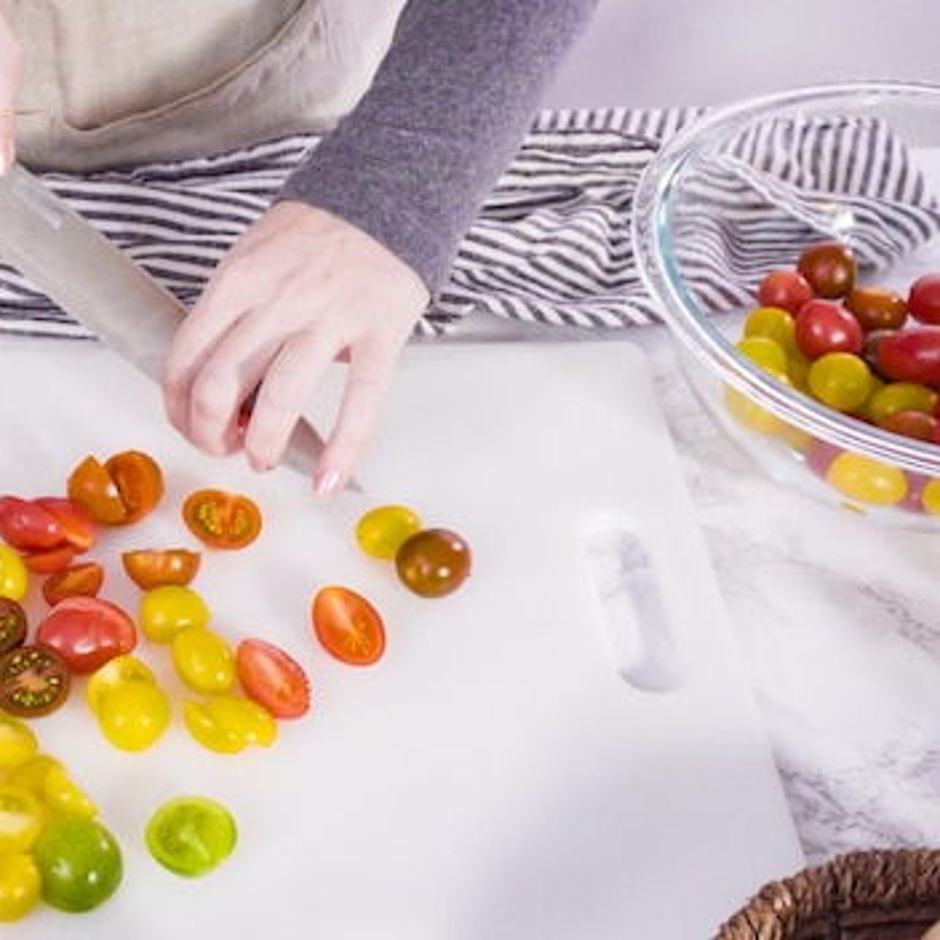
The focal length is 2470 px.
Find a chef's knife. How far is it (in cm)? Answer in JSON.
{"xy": [84, 271], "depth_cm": 90.3}
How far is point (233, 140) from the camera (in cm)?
107.6
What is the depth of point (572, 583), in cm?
88.7
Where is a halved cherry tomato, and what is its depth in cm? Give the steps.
Location: (86, 631)
Edges: (33, 631), (134, 634)
Span in the image = √((134 − 33)² + (634 − 631)²) = 101 px
Actual span ≈ 3.5 cm
Depth = focal length × actual span ÷ span in the image = 2470 × 3.5 ÷ 101 = 85.6 cm
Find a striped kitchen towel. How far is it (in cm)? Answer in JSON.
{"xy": [182, 217], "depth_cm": 101.4}
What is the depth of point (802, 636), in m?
0.879
